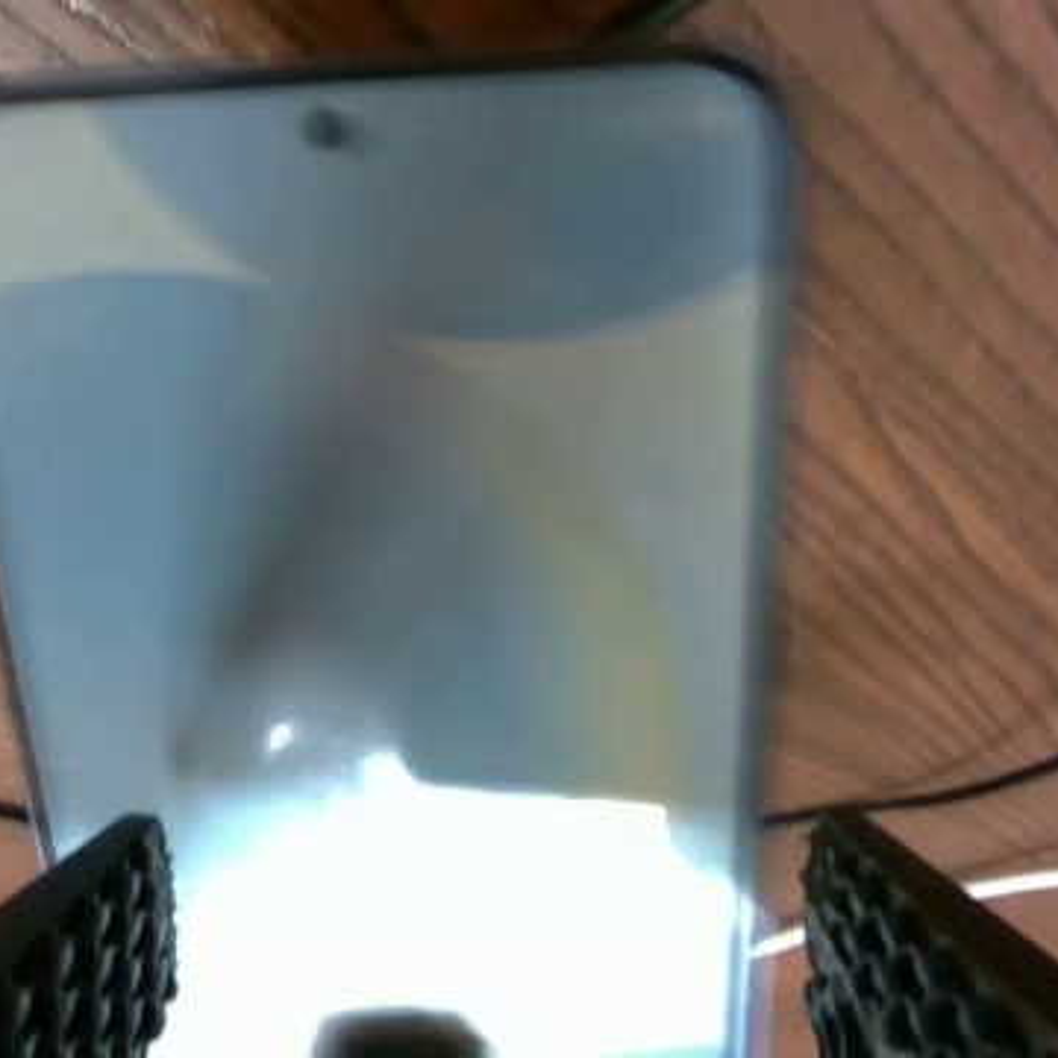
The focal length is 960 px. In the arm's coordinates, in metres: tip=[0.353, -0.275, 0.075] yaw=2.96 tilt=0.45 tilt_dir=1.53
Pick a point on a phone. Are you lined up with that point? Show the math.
Phone: at (362, 307)
Where the gripper would land: (424, 330)
Offset right in the image ≈ -0.008 m
Offset up in the image ≈ 0.015 m
Image right, in the arm's axes = (cos(yaw), sin(yaw)) = (cos(2.96), sin(2.96)) = (-0.984, 0.181)
Image up, in the arm's axes = (-sin(yaw), cos(yaw)) = (-0.181, -0.984)
Move = offset right · image right + offset up · image up = -0.008 · (-0.984, 0.181) + 0.015 · (-0.181, -0.984) = (0.005, -0.016) m
New position = tip + move = (0.353, -0.275) + (0.005, -0.016) = (0.358, -0.291) m
Distance to move = √(0.005² + (-0.016)²) = 0.017 m
Lined up (within 0.02 m)? 0.017 < 0.02, so yes
